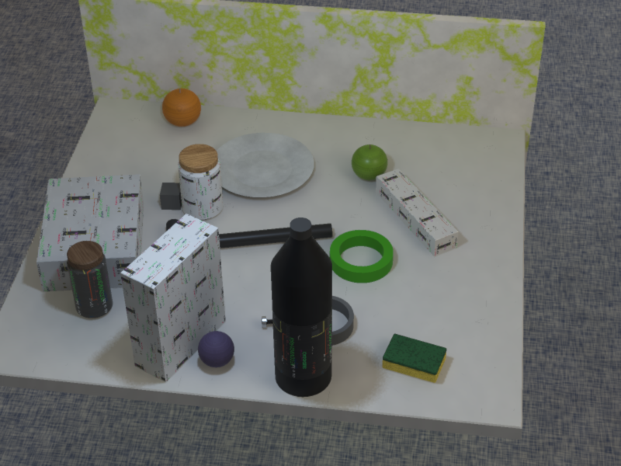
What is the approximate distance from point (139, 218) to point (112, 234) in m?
0.078

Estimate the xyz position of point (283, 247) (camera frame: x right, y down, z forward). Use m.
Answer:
(-0.037, 0.020, 1.681)

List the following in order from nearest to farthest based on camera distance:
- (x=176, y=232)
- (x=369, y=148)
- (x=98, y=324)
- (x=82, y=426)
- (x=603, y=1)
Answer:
(x=176, y=232), (x=98, y=324), (x=369, y=148), (x=82, y=426), (x=603, y=1)

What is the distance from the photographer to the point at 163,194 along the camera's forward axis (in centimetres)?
213.5

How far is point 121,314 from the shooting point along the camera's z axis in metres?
1.962

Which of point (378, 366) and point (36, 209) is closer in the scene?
point (378, 366)

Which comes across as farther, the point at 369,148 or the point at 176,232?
the point at 369,148

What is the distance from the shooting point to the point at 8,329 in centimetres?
193.9

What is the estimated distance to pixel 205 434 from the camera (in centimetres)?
270.0

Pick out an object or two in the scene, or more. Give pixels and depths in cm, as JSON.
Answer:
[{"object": "jar", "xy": [200, 181], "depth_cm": 207.0}, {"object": "bottle", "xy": [302, 313], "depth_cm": 170.7}]

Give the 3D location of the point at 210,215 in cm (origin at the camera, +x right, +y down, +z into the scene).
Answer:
(-17.7, -3.1, 212.7)

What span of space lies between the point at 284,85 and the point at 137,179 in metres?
0.390

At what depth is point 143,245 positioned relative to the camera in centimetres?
208.6

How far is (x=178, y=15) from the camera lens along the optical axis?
2264 millimetres

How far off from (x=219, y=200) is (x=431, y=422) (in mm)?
582

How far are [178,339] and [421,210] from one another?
0.513m

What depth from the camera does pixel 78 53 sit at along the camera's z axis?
3.860m

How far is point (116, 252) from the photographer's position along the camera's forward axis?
6.474ft
